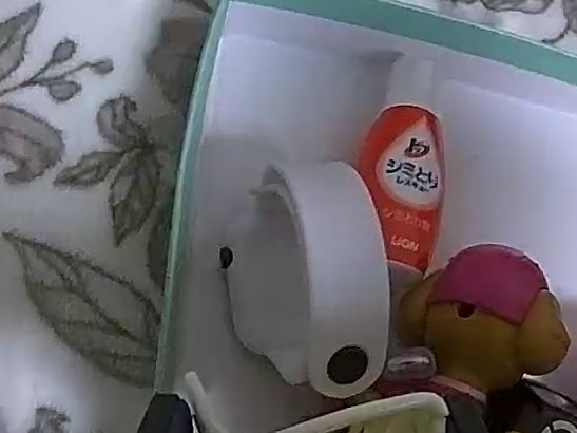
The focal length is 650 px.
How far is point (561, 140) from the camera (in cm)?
22.9
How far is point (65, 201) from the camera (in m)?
0.174
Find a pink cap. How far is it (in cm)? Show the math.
Pixel: (494, 279)
Edge pixels: (444, 268), (539, 292)
Size in the image = sqrt((539 - 444)^2 + (292 - 268)^2) = 98 px
Physical size: about 2.6 cm
Depth = focal length * physical size / size in the image = 650 * 2.6 / 98 = 17.2 cm
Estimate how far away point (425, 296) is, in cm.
17.3
